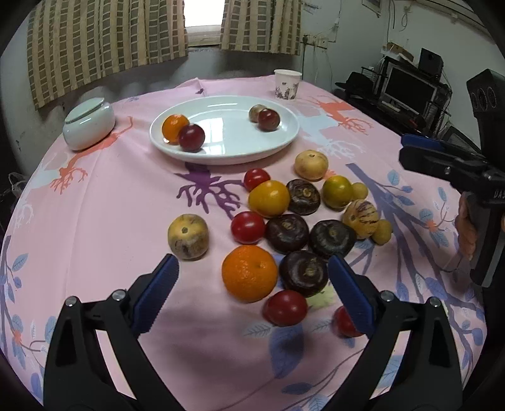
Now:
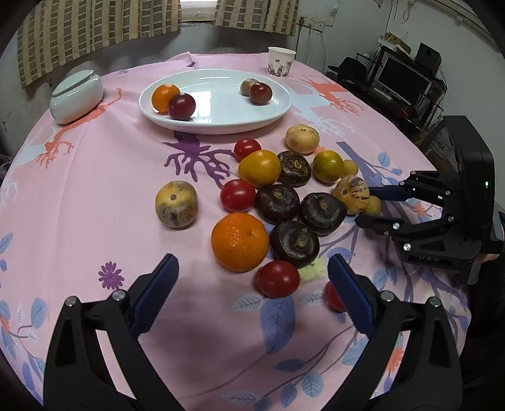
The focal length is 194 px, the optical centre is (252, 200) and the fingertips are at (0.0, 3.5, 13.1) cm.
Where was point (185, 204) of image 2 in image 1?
[196, 236]
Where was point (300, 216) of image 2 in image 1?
[310, 245]
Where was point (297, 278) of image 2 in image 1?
[305, 307]
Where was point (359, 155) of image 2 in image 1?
[368, 175]
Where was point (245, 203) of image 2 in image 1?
[254, 235]
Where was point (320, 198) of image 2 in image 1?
[329, 225]
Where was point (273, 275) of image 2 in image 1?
[282, 304]
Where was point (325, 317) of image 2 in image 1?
[334, 343]
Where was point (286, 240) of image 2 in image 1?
[295, 270]
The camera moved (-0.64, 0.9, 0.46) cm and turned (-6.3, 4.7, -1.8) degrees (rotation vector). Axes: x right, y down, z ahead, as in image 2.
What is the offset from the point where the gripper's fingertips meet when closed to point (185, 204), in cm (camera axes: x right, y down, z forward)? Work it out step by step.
Match in image 1: (196, 236)
Lens distortion: too large to triangulate
Depth ≈ 15.1 cm
Right of the camera ≈ -5.4 cm
Down from the camera ≈ 0.3 cm
From the fingertips = (right, down, depth) - fingertips = (-5.4, 0.3, 15.1) - (0.0, 3.5, 13.1) = (-5.4, -3.2, 2.0) cm
Is that point where the fingertips would close? no
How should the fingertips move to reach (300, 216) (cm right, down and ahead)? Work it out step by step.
Match in image 1: (310, 245)
Lens distortion: small
With the camera's turn undone = (310, 245) rotated by (6.3, -4.7, 1.8) degrees = (291, 224)
Shift in x = 291 - 300 = -9 px, too small to triangulate
Depth ≈ 17.6 cm
Right of the camera ≈ 4.5 cm
Down from the camera ≈ 1.4 cm
From the fingertips = (right, down, depth) - fingertips = (4.5, 1.4, 17.6) - (0.0, 3.5, 13.1) = (4.5, -2.1, 4.5) cm
Is that point where the fingertips would close? no
